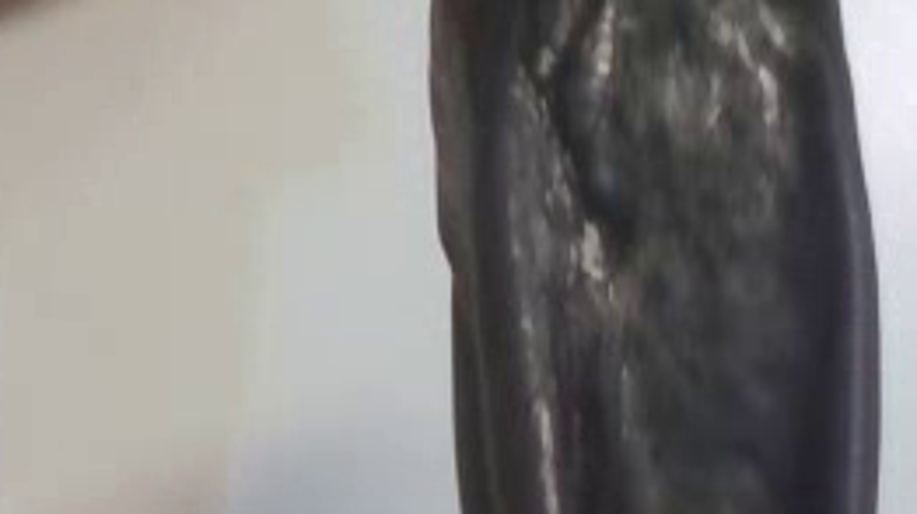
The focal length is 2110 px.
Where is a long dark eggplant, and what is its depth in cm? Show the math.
Location: (652, 197)
Edge pixels: (459, 450), (877, 416)
Size in the image = √((877 - 459)² + (450 - 416)²) = 419 px
Actual size ≈ 3.3 cm
Distance = focal length × actual size / size in the image = 2110 × 3.3 / 419 = 16.6 cm
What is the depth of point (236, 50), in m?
0.368
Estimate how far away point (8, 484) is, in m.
0.357
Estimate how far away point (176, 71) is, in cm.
36.8
